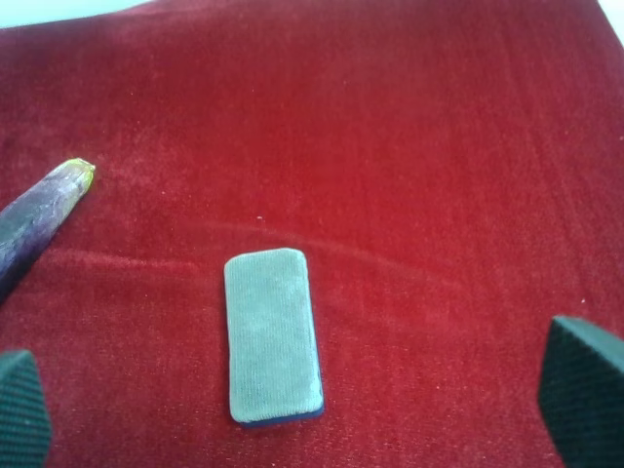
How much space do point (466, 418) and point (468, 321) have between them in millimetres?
71

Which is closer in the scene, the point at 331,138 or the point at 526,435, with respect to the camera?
the point at 526,435

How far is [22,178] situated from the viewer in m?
0.535

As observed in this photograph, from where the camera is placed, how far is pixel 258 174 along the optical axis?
521mm

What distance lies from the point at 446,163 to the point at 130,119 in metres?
0.299

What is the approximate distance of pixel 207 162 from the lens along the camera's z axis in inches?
20.96

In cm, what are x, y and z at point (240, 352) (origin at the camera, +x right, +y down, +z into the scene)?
(-5.2, 7.1, 39.8)

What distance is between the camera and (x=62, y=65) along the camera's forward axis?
24.90 inches

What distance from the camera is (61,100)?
0.596 metres

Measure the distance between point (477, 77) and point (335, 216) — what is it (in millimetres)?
216

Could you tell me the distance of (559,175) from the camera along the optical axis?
0.500 meters

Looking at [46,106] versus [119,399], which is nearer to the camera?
[119,399]

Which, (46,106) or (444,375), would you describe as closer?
(444,375)

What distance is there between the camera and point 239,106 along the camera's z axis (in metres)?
0.573

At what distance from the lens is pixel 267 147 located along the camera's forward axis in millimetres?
539

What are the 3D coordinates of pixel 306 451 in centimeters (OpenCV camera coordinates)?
(-0.7, 12.8, 37.5)

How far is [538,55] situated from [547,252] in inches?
9.47

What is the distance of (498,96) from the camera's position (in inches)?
22.10

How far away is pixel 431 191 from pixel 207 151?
0.203 m

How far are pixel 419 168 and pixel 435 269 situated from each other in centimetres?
10.5

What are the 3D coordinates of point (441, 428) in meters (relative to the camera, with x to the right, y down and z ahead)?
(0.077, 0.115, 0.378)
